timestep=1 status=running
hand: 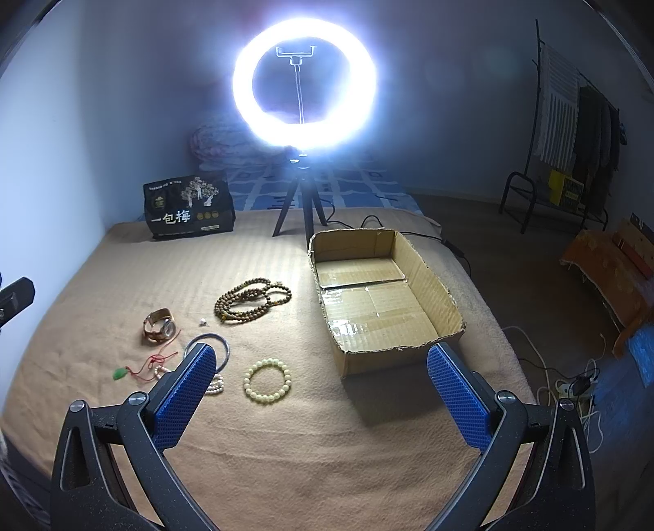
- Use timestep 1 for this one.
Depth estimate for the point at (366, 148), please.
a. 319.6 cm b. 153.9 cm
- b
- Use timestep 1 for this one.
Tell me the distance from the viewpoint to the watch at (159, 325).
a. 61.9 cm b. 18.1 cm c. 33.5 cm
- c
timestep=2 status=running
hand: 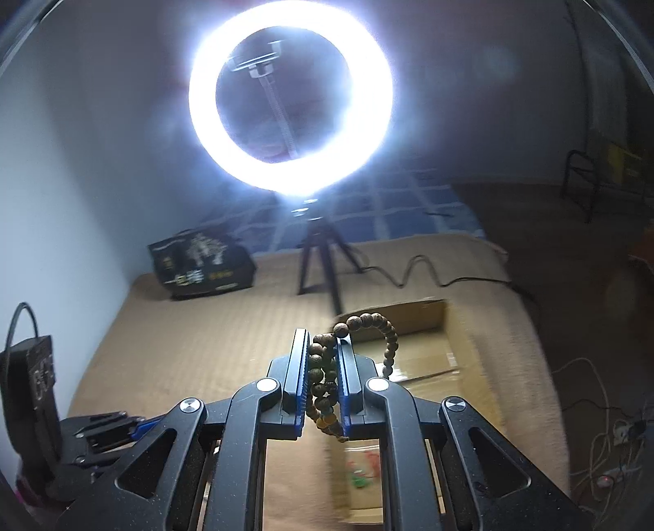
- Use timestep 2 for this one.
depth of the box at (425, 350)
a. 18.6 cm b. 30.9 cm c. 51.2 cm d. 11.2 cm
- b
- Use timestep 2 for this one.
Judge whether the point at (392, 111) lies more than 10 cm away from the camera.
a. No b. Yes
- b
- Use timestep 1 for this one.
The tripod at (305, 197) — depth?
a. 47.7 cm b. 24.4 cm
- a
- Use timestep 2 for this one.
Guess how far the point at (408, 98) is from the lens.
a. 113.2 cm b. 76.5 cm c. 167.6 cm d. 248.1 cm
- a
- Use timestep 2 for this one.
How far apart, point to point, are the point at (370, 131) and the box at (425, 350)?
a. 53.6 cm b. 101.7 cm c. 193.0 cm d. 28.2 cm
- d
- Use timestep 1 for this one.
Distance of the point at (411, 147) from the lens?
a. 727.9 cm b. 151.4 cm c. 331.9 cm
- b
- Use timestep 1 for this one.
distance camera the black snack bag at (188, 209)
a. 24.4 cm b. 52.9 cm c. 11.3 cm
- b
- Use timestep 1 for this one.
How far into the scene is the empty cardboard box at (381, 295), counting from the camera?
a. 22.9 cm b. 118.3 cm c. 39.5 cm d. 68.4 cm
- c
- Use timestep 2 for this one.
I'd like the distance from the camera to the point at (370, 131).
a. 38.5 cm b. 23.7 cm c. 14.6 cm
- b
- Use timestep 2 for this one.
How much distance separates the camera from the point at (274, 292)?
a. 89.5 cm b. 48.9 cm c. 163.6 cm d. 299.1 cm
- b
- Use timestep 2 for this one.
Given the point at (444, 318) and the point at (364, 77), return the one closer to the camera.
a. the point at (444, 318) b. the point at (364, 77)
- b
